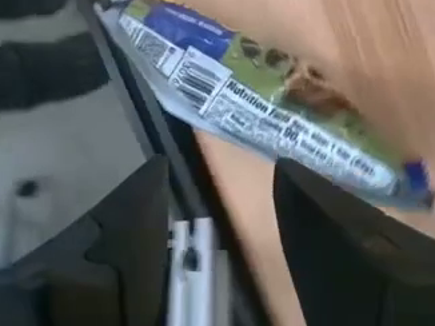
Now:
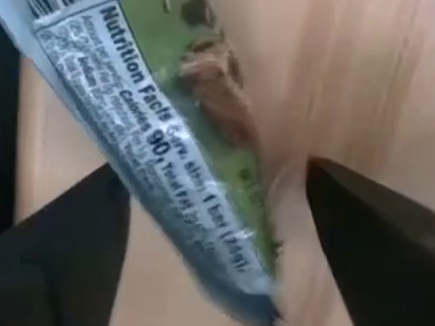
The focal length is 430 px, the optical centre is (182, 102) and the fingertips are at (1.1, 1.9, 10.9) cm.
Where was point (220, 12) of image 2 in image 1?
[287, 49]
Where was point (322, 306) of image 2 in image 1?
out of view
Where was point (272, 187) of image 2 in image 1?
[372, 121]
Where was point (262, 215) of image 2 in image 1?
[368, 139]
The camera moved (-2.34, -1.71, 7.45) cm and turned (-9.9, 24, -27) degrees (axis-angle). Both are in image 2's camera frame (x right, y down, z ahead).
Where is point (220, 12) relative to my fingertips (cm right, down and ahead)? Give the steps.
In image 1: (287, 49)
Lens distortion: small
Without the rotation = (287, 49) rotated by (9.9, -24, 27) degrees = (141, -13)
Shift in x = 141 − 220 = -79 px
Pixels from centre = 141 − 182 = -41 px
Depth = (focal length × move right − pixels from centre × move ahead) ÷ shift = (430 × (-2.34) − (-41) × 7.45) ÷ (-79) = (-1006.2 − (-305.45)) ÷ (-79) = -700.75 ÷ (-79) = 8.9 cm
Right of the camera = (x − centre x) × depth ÷ focal length = (220 − 182) × 8.9 ÷ 430 = 0.8 cm
Down from the camera = (y − centre y) × depth ÷ focal length = (12 − 102) × 8.9 ÷ 430 = -1.9 cm
Offset = (right, down, depth) − fingertips = (0.8, -1.9, 8.9) − (1.1, 1.9, 10.9) = (-0.3, -3.8, -2.0) cm
Would the fingertips close on that exact spot? no
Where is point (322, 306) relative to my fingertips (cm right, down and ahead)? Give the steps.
In image 1: out of view, so can't triangulate
Depth by eye ≈ 10.8 cm
Right of the camera = (x − centre x) × depth ÷ focal length = (322 − 182) × 10.8 ÷ 430 = 3.5 cm
Down from the camera = (y − centre y) × depth ÷ focal length = (306 − 102) × 10.8 ÷ 430 = 5.1 cm
Offset = (right, down, depth) − fingertips = (3.5, 5.1, 10.8) − (1.1, 1.9, 10.9) = (2.4, 3.2, -0.1) cm
Would the fingertips close on that exact spot? no
